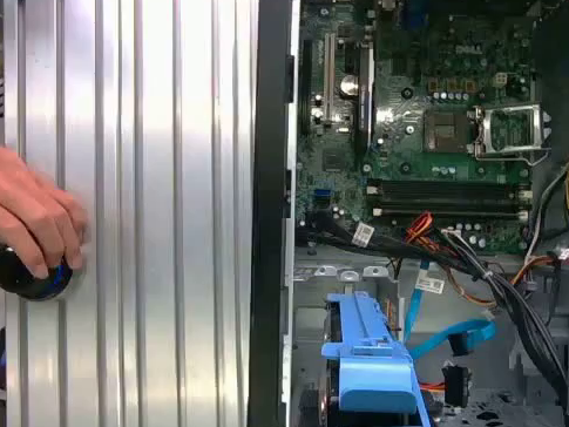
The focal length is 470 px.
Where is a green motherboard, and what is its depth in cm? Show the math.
Position in the image: (448, 66)
Edges: (407, 221), (420, 22)
Apparent size = sqrt((420 - 407)^2 + (221 - 22)^2) = 199 px
Real size: about 20.0 cm
Depth = focal length * real size / apparent size = 470 * 20.0 / 199 = 47.2 cm
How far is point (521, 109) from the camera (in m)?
0.444
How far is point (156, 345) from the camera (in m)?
0.470
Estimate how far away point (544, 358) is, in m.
0.349
